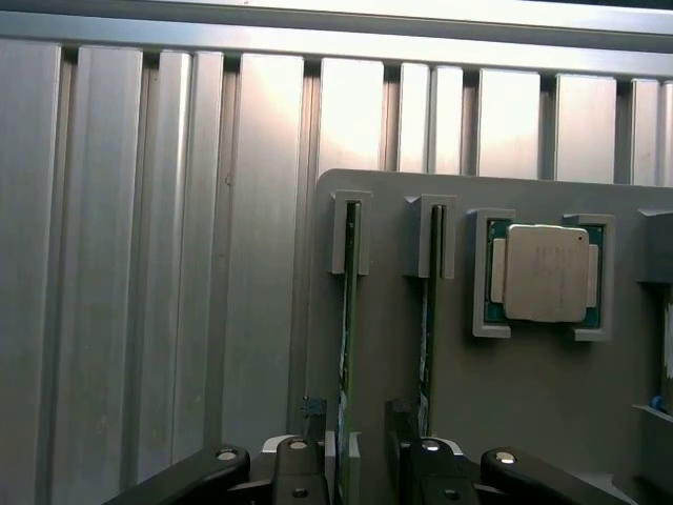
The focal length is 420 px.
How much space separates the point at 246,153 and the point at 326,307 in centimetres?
8.5

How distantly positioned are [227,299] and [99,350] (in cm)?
6.6

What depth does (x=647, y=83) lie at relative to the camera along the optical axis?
0.21 metres

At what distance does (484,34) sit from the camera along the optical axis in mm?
209

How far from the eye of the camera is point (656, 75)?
0.689 ft

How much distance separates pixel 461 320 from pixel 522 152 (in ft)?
0.30

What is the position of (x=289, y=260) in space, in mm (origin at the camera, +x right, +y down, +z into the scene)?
(-22, 1, 201)

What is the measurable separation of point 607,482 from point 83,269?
0.27 metres

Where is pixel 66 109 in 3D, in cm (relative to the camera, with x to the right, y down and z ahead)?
(-13.2, -7.2, 20.1)

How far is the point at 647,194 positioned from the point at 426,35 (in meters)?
0.14

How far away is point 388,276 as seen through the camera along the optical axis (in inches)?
7.70

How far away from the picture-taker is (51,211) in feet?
0.65

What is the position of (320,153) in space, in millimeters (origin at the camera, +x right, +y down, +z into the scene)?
(-8, -51, 203)

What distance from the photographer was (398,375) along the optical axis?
194 mm

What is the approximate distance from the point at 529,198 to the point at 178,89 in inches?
7.07

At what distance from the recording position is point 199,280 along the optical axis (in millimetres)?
200

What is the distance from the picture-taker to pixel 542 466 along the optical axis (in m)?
0.09

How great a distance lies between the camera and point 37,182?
0.20 meters
